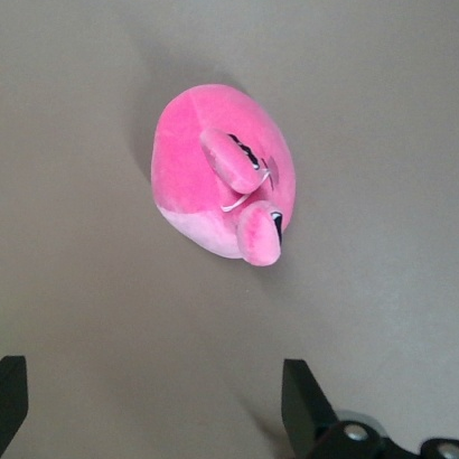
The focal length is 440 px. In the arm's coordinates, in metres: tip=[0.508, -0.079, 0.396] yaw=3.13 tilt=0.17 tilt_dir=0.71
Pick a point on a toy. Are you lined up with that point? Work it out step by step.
Toy: pixel (222, 166)
Where the gripper would land: (205, 232)
Error right in the image ≈ 0.018 m
Error up in the image ≈ 0.069 m
Image right, in the arm's axes = (cos(yaw), sin(yaw)) = (cos(3.13), sin(3.13)) = (-1.000, 0.012)
Image up, in the arm's axes = (-sin(yaw), cos(yaw)) = (-0.012, -1.000)
Move = error right × image right + error up × image up = 0.018 × (-1.000, 0.012) + 0.069 × (-0.012, -1.000) = (-0.019, -0.069) m
New position = tip + move = (0.508, -0.079) + (-0.019, -0.069) = (0.489, -0.148) m
Length of the move = √((-0.019)² + (-0.069)²) = 0.072 m
Lined up (within 0.02 m)? 0.072 ≥ 0.02, so no
